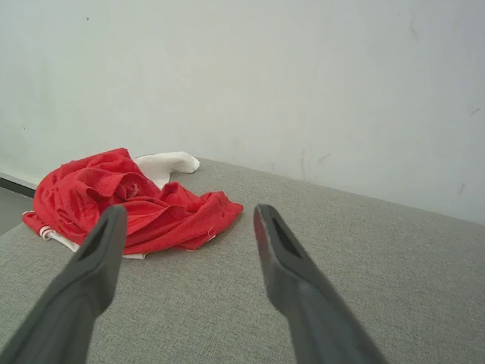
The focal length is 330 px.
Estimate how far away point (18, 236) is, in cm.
38.3
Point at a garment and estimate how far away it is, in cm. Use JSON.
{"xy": [175, 219], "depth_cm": 33.0}
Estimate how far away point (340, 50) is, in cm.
53.1
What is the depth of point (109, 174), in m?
0.367
